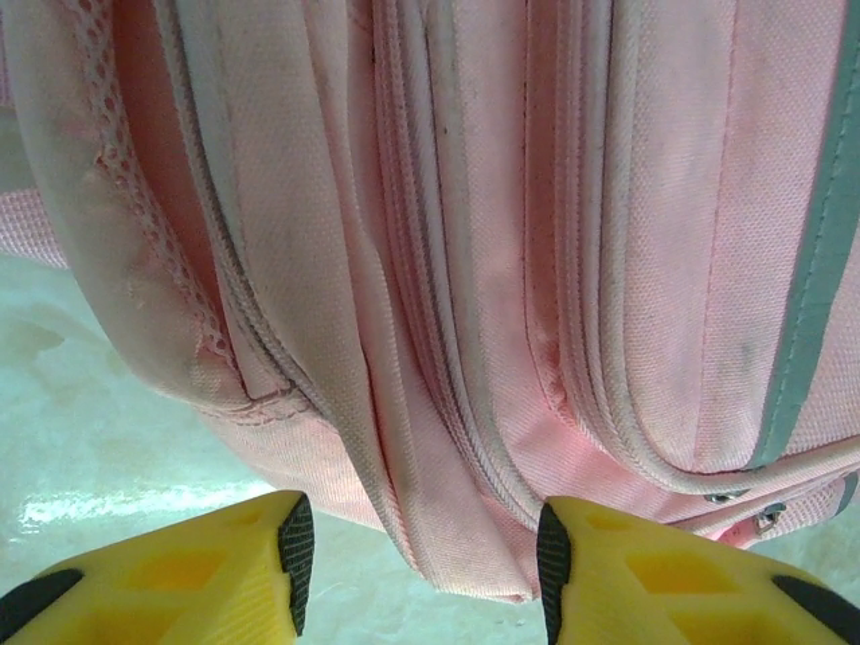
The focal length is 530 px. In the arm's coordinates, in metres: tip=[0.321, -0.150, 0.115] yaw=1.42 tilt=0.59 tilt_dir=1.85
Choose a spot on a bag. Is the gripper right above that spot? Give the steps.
Bag: at (538, 269)
Where the gripper would land: (405, 501)
Error right in the image: about 0.029 m
Error up in the image: about 0.042 m
Image right, in the arm's axes = (cos(yaw), sin(yaw)) = (cos(1.42), sin(1.42)) = (0.150, 0.989)
Image up, in the arm's axes = (-sin(yaw), cos(yaw)) = (-0.989, 0.150)
Move = error right * image right + error up * image up = 0.029 * (0.150, 0.989) + 0.042 * (-0.989, 0.150) = (-0.037, 0.035) m
New position = tip + move = (0.321, -0.150) + (-0.037, 0.035) = (0.284, -0.115) m
Length of the move = sqrt((-0.037)^2 + 0.035^2) = 0.051 m
Lined up (within 0.02 m)? 0.051 >= 0.02, so no
